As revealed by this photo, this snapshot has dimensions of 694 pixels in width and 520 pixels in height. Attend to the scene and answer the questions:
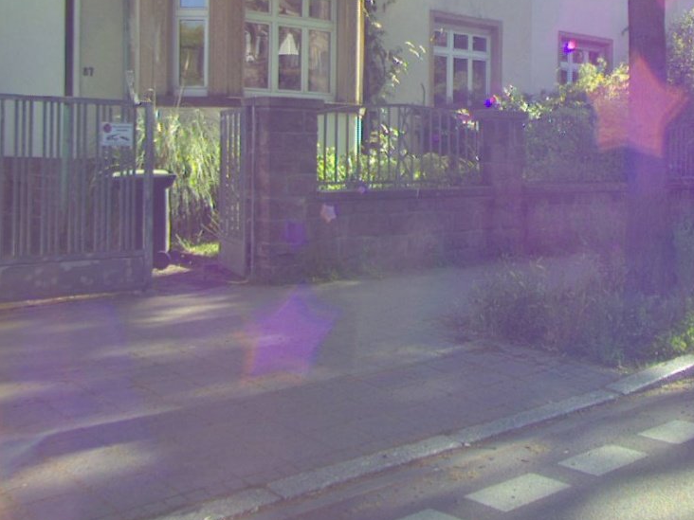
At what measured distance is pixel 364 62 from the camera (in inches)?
617

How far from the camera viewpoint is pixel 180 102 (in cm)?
1333

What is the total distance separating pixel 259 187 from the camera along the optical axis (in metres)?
9.37

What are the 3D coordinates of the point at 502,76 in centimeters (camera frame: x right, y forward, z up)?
(320, 1883, 361)

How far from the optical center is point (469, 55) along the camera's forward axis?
18.5 m

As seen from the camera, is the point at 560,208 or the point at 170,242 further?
the point at 560,208

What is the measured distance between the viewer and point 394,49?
16679 mm

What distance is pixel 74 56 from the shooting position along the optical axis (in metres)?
13.2

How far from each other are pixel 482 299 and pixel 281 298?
1793 mm

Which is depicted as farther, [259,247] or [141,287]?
[259,247]

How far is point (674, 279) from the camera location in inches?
314

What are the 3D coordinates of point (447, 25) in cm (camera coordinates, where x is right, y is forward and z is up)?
(198, 1795, 441)

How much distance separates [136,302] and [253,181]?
1.98 meters

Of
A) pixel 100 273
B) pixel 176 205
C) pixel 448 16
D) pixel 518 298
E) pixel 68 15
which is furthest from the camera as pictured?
pixel 448 16

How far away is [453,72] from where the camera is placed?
18.2 metres

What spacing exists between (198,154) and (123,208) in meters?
3.70

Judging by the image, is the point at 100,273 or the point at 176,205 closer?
the point at 100,273

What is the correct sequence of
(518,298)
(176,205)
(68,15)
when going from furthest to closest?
(68,15) → (176,205) → (518,298)

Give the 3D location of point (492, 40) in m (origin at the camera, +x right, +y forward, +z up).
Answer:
(2.97, 18.80, 4.31)

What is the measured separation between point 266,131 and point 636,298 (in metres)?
3.84

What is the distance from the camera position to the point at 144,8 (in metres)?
13.3

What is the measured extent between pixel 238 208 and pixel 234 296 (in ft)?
5.33

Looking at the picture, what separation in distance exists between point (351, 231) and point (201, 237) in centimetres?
247
